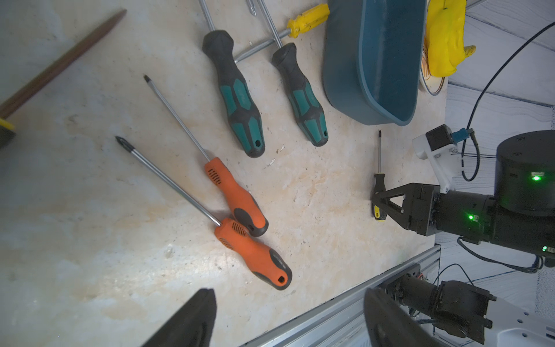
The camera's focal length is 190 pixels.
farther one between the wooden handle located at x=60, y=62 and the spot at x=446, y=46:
The spot at x=446, y=46.
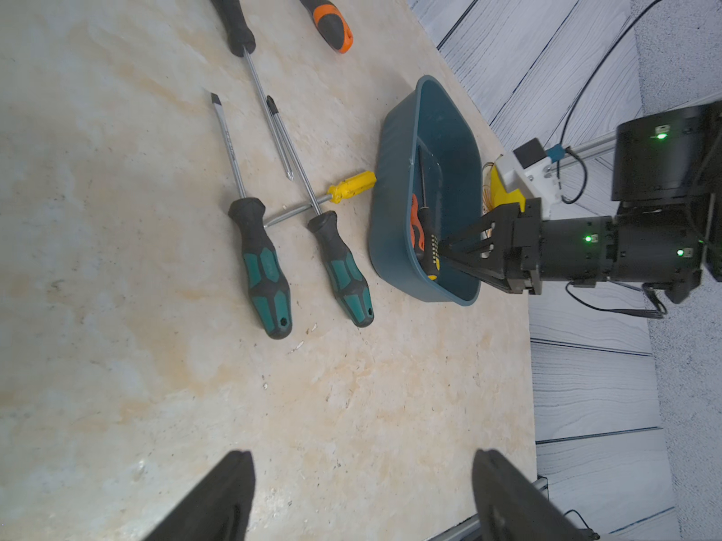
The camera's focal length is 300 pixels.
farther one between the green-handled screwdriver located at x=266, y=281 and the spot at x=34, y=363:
The green-handled screwdriver located at x=266, y=281.
